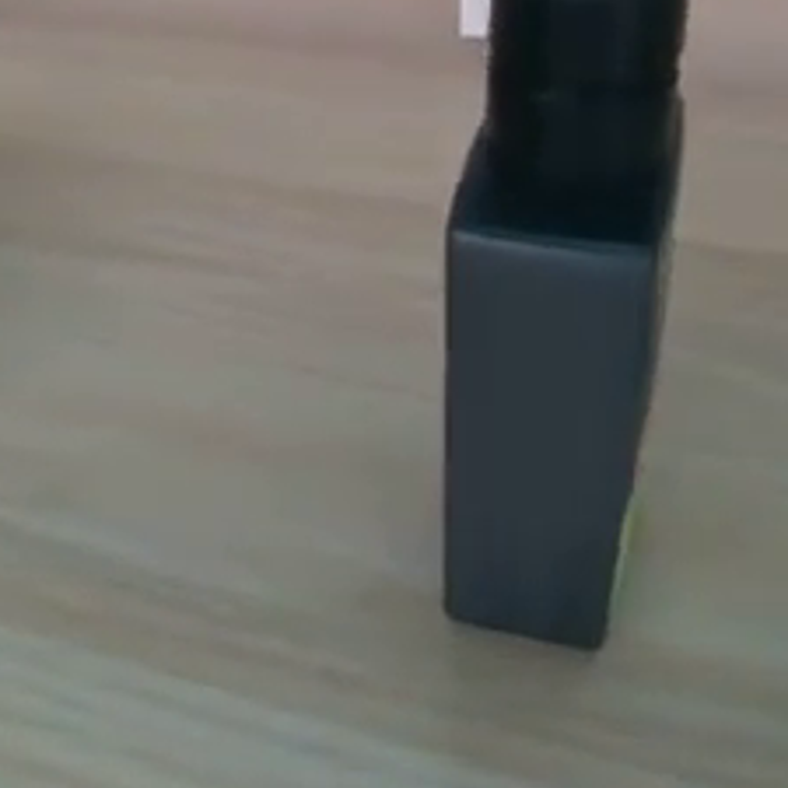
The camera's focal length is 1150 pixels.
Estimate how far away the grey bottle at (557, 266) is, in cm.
17.9
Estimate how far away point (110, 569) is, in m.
0.265
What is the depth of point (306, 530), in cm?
26.9
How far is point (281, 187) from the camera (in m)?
0.381
